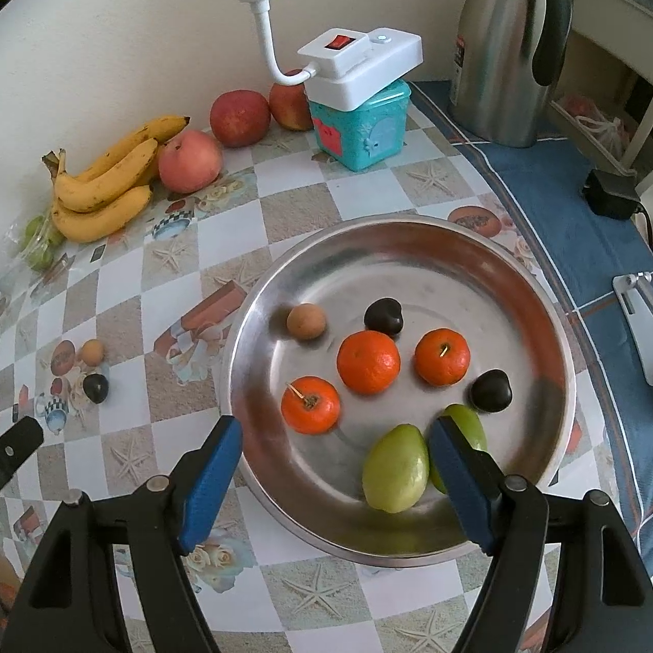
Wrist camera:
If the round metal tray at [531, 293] were dragged vertically to the bottom of the photo, would the bottom-left quarter contain it? Return JSON.
=> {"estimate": "no"}
Turn the image a quarter turn anticlockwise: which of the white power strip or the tan fruit at [305, 322] is then nearer the left-hand edge? Return JSON.
=> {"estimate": "the white power strip"}
